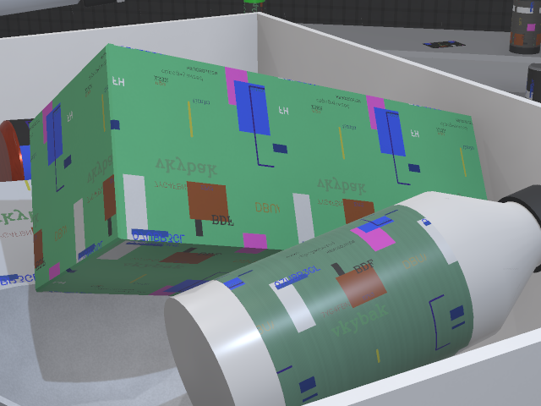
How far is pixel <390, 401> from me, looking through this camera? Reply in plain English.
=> That's 0.187 meters.
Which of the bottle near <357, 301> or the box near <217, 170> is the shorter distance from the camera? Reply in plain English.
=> The bottle is in front.
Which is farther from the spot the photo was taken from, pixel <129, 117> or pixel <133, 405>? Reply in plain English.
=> The farther one is pixel <133, 405>.
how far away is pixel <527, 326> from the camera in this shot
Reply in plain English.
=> Roughly 0.413 meters.
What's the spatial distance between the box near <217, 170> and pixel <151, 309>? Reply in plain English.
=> It's about 0.086 meters.
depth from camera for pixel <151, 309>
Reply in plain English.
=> That's 0.382 meters.
